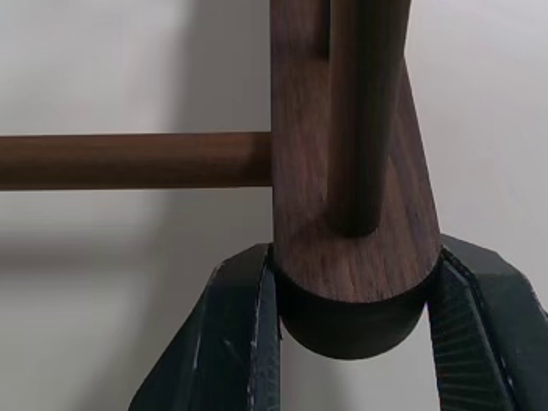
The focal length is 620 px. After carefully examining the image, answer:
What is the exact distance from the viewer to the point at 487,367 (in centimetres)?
6.7

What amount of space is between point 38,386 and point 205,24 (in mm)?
110

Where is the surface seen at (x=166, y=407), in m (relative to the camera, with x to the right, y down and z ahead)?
(-0.011, 0.022, 0.066)

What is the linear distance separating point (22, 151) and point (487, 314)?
8.7 cm

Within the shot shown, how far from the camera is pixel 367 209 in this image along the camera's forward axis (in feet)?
0.274

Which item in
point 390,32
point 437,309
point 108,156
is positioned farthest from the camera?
point 108,156

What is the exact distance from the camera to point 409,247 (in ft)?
0.280

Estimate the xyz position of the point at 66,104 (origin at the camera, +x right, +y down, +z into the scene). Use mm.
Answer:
(-54, -26, 162)

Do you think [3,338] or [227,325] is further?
[3,338]

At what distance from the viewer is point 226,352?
7.1cm

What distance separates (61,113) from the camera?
16.1 cm

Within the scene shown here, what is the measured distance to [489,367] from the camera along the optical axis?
0.067m

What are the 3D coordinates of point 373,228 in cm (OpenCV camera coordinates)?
(1.4, 0.3, 8.7)

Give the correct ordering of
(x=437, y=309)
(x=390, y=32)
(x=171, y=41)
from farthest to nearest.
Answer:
(x=171, y=41) → (x=437, y=309) → (x=390, y=32)

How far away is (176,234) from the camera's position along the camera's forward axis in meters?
0.135

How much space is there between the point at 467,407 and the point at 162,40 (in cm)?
13.7

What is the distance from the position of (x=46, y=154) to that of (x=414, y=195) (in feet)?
0.221

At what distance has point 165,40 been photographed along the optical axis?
0.176m

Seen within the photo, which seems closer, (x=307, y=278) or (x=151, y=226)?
(x=307, y=278)

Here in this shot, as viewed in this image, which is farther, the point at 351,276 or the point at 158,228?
the point at 158,228

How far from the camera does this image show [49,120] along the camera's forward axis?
0.523 feet
